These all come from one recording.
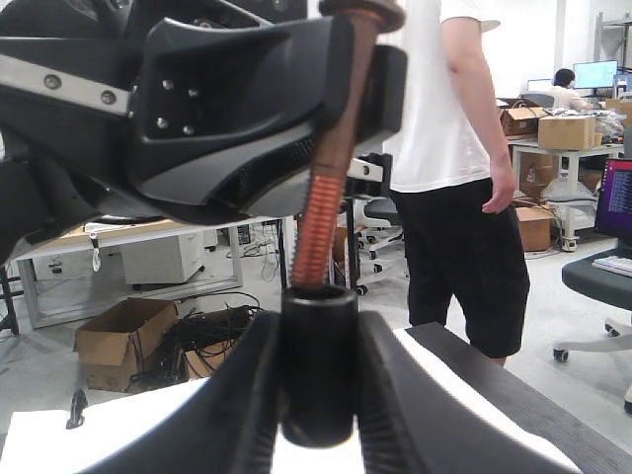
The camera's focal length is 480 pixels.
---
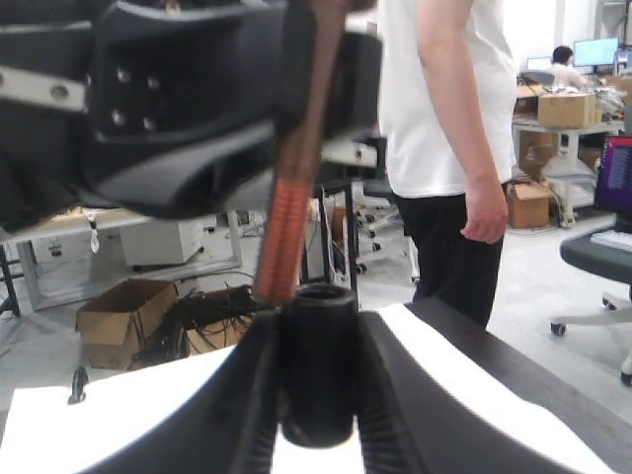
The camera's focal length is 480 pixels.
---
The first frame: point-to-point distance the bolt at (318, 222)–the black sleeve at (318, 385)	3.5 cm
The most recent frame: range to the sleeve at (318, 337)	10.4 cm
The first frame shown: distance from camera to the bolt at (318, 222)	10.3 cm
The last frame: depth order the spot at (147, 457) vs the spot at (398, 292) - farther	The spot at (398, 292)
